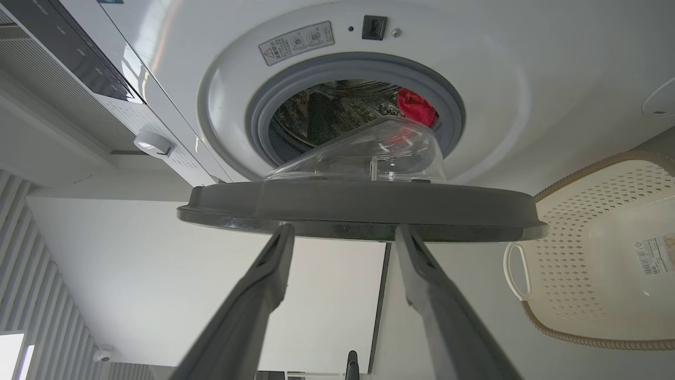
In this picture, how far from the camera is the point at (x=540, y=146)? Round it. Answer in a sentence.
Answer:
From the lens, the point at (x=540, y=146) is about 39 cm away.
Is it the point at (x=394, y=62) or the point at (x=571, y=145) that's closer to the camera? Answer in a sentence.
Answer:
Of the two, the point at (x=394, y=62) and the point at (x=571, y=145), the one nearest the camera is the point at (x=394, y=62).
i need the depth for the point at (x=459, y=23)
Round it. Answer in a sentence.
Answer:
From where the picture was taken, the point at (x=459, y=23) is about 23 cm away.
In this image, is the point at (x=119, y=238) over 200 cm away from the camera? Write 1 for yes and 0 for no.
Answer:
0
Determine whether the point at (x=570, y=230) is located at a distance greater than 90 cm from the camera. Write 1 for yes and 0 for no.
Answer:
0
